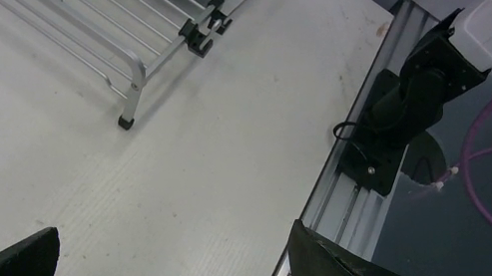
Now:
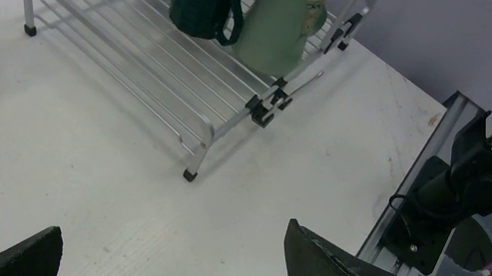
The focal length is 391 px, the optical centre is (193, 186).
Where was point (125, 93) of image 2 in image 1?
[35, 32]
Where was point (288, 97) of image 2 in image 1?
[227, 18]
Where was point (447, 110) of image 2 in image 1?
[394, 17]
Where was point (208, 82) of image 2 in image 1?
[133, 9]
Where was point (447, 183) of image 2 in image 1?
[402, 96]
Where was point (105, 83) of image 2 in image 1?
[8, 22]
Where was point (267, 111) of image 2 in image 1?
[205, 37]
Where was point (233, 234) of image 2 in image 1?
[182, 183]
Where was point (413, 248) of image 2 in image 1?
[371, 170]
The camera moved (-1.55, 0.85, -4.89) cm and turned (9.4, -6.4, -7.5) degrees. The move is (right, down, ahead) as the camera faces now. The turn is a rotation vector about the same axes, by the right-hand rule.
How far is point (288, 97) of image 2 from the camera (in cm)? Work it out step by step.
Same point in image 1: (227, 18)
Lens distortion: small
Corrected for the turn = (227, 18) rotated by (-9.4, 6.4, 7.5) degrees = (286, 95)
Parallax in x = 286 - 288 = -2 px, too small to triangulate
Estimated depth ≈ 48.7 cm
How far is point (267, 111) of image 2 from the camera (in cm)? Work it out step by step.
Same point in image 1: (205, 37)
Lens distortion: small
Corrected for the turn = (205, 37) rotated by (-9.4, 6.4, 7.5) degrees = (262, 111)
Parallax in x = 262 - 267 = -5 px, too small to triangulate
Estimated depth ≈ 46.1 cm
